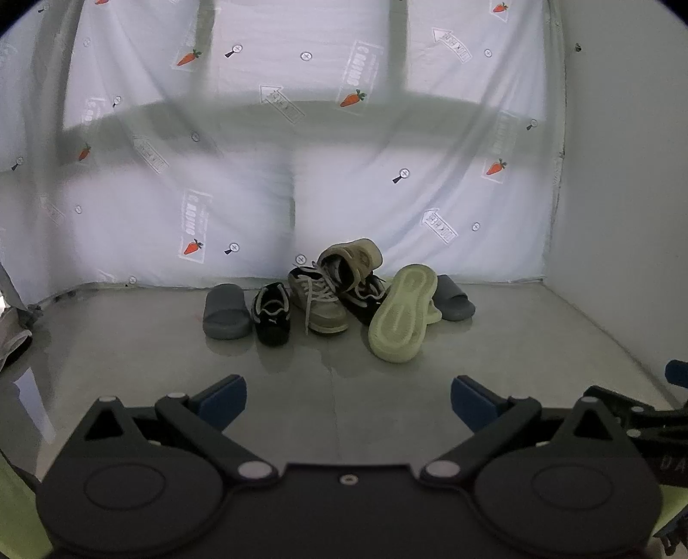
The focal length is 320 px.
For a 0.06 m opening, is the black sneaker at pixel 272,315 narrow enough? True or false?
false

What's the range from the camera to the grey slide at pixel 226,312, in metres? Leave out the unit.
0.632

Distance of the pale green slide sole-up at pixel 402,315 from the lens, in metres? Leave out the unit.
0.611

